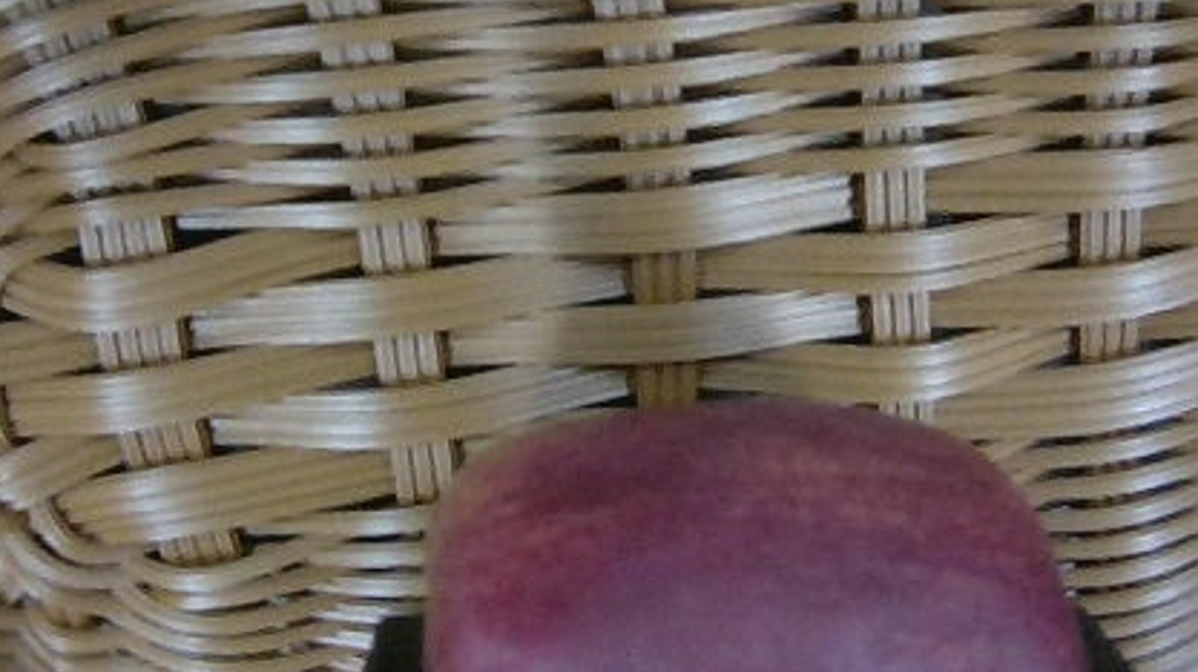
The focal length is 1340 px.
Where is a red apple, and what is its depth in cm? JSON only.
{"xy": [762, 636], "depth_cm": 12.2}
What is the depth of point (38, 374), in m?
0.168
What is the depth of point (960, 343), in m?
0.180
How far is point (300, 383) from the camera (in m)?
0.171
